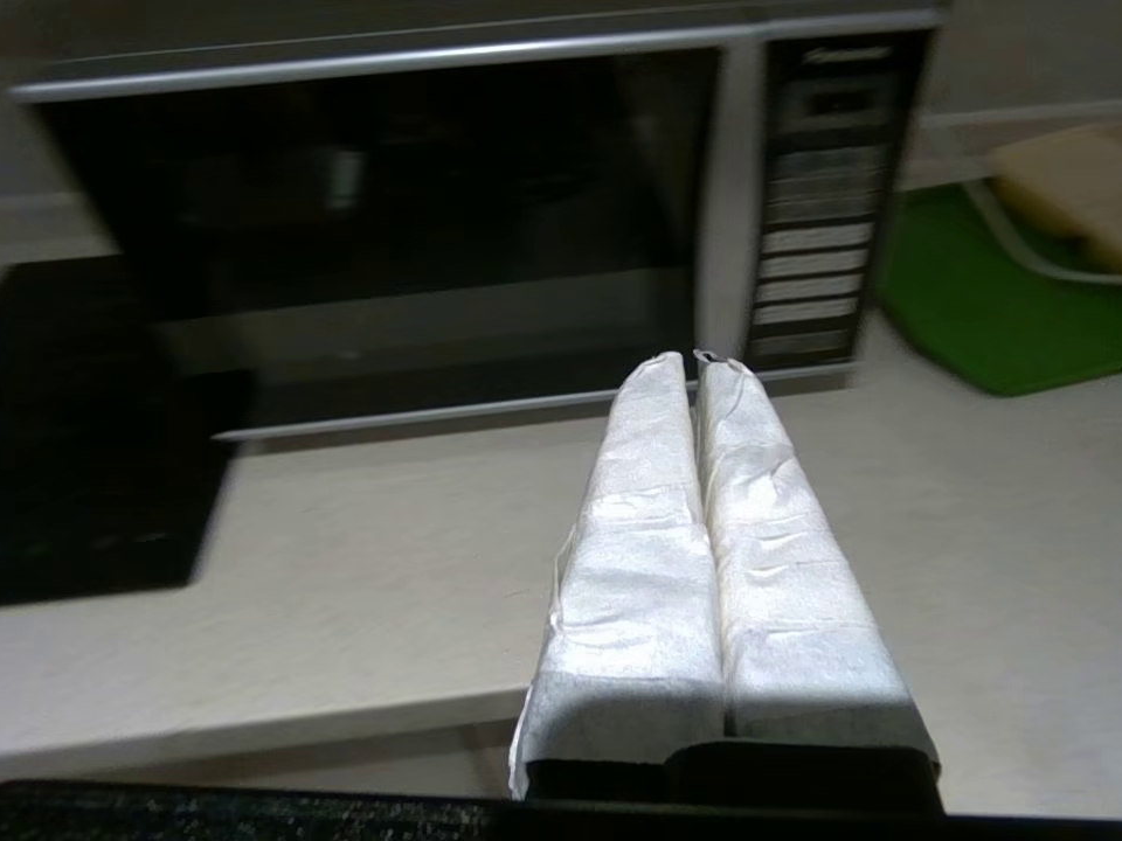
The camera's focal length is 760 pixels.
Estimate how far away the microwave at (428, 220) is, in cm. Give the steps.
Real size ≈ 46.8 cm
Opposite edges: (98, 220), (887, 220)
Size in the image = 887 - 98 = 789 px
Depth = focal length × real size / size in the image = 760 × 46.8 / 789 = 45.1 cm
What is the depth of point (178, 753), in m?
0.435
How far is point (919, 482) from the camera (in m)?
0.521
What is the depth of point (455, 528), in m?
0.513
